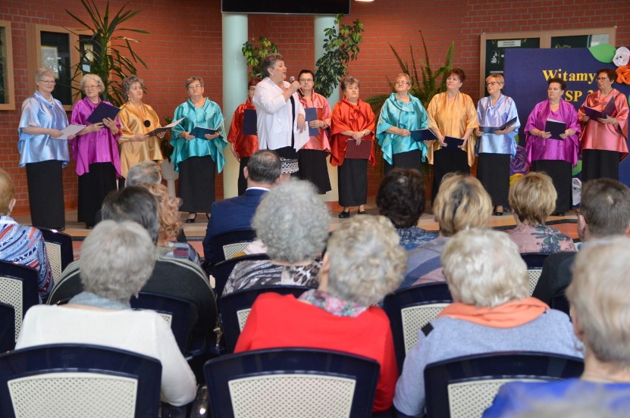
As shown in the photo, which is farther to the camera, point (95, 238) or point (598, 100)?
point (598, 100)

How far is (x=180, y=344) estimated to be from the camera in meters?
2.27

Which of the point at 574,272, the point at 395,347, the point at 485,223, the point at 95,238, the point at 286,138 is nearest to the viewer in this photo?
the point at 574,272

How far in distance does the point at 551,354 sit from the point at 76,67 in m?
7.83

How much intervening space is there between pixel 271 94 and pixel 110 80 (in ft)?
7.78

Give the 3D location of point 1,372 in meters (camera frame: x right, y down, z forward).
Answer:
(-0.73, 0.38, 1.70)

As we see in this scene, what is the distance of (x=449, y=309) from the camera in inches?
75.1

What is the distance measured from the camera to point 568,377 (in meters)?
1.62

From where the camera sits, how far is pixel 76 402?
5.69 feet

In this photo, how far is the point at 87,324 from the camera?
6.17 feet

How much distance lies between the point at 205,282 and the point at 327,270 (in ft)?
2.61

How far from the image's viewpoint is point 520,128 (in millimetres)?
8713

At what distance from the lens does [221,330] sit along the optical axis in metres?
2.62

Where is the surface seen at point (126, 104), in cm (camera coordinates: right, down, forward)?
(-188, -104, 725)

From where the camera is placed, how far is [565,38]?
9.15 m

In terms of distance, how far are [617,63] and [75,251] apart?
241 inches

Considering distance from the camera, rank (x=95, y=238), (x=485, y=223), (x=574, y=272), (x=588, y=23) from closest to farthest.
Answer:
(x=574, y=272) → (x=95, y=238) → (x=485, y=223) → (x=588, y=23)

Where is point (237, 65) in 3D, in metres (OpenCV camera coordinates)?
(-0.85, -1.59, 8.04)

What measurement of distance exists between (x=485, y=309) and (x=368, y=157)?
6.03 m

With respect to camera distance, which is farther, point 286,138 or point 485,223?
point 286,138

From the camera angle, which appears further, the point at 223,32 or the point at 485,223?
the point at 223,32

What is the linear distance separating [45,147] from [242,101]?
226cm

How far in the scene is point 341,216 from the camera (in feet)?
26.1
